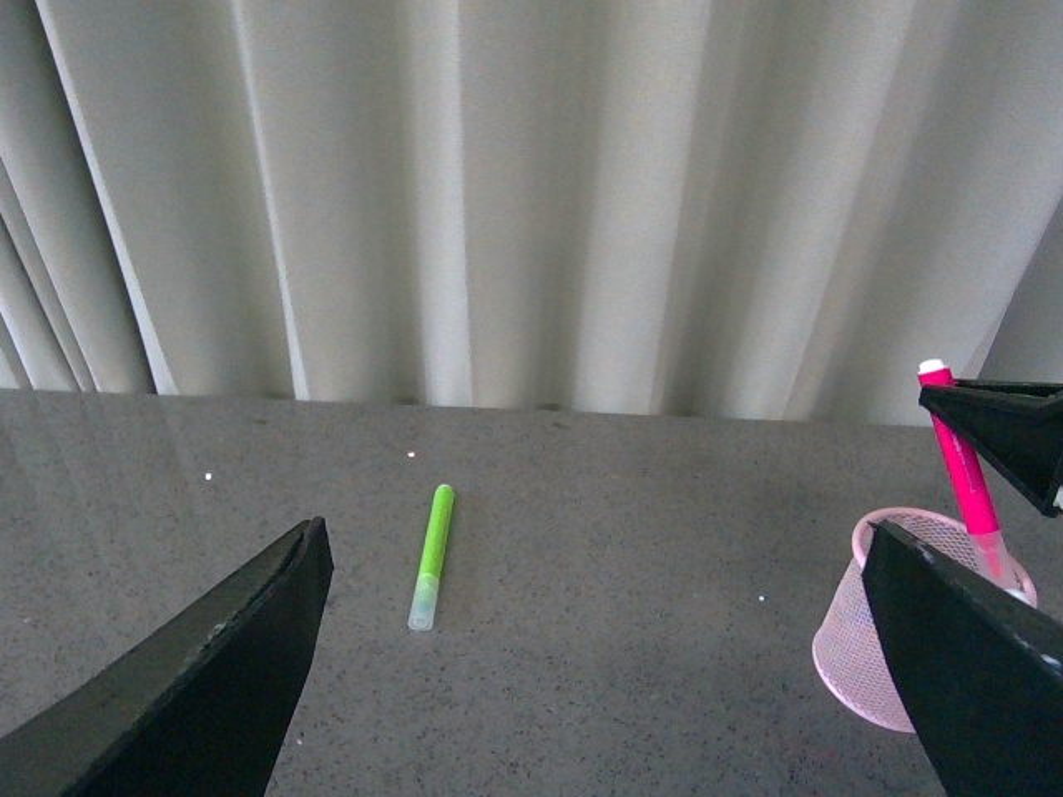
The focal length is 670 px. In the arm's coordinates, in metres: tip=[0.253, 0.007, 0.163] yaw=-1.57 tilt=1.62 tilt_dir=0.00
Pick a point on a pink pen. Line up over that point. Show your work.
Pink pen: at (960, 460)
Where the gripper would land: below the picture
Gap right in the picture ~ 0.206 m
Gap up in the picture ~ 0.194 m
Picture right, in the arm's axes = (cos(yaw), sin(yaw)) = (cos(-1.57), sin(-1.57)) = (0.001, -1.000)
Picture up, in the arm's axes = (-sin(yaw), cos(yaw)) = (1.000, 0.001)
Move = gap right * picture right + gap up * picture up = 0.206 * (0.001, -1.000) + 0.194 * (1.000, 0.001) = (0.194, -0.206) m
Goal = tip + move = (0.253, 0.007) + (0.194, -0.206) = (0.447, -0.199) m
Distance to move = sqrt(0.194**2 + (-0.206)**2) = 0.283 m
Lined up before moving (within 0.02 m)? 0.283 >= 0.02, so no
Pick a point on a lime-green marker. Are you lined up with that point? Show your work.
Lime-green marker: at (422, 613)
Where the gripper would land: below the picture
Gap right in the picture ~ -0.072 m
Gap up in the picture ~ 0.243 m
Picture right, in the arm's axes = (cos(yaw), sin(yaw)) = (cos(-1.57), sin(-1.57)) = (0.001, -1.000)
Picture up, in the arm's axes = (-sin(yaw), cos(yaw)) = (1.000, 0.001)
Move = gap right * picture right + gap up * picture up = -0.072 * (0.001, -1.000) + 0.243 * (1.000, 0.001) = (0.243, 0.072) m
Goal = tip + move = (0.253, 0.007) + (0.243, 0.072) = (0.496, 0.079) m
Distance to move = sqrt(0.243**2 + 0.072**2) = 0.253 m
Lined up (within 0.02 m)? 0.253 >= 0.02, so no
